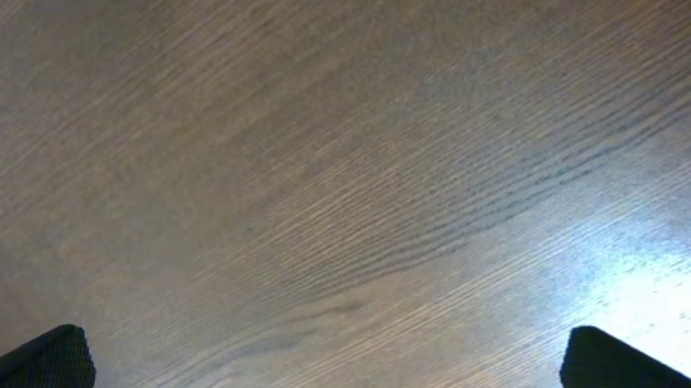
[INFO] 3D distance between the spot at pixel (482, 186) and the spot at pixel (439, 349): 11 cm
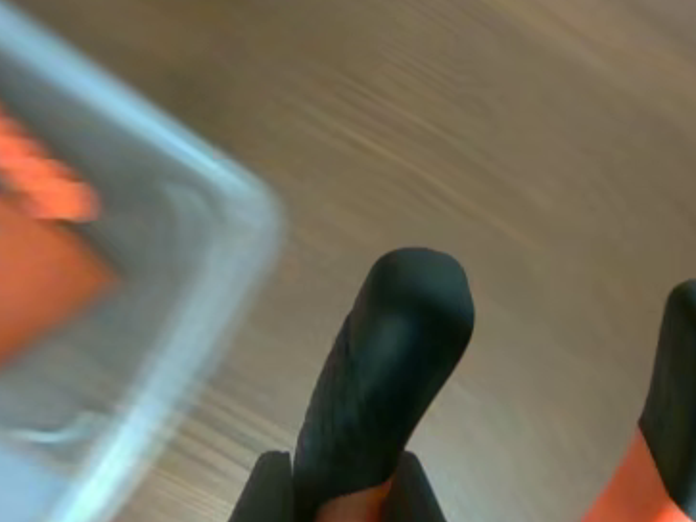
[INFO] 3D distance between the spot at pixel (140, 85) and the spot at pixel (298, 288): 13 cm
